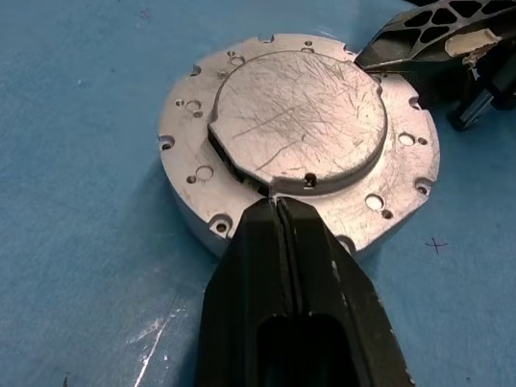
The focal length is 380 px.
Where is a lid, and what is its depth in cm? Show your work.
Location: (297, 118)
Edge pixels: (216, 104), (382, 143)
Apparent span = sqrt((382 - 216)**2 + (143 - 104)**2) = 171 px
Physical span ~ 5.2 cm
Distance = focal length * physical span / apparent span = 380 * 5.2 / 171 = 11.6 cm
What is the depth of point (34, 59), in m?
0.18
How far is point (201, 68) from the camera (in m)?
0.13
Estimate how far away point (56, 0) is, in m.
0.21
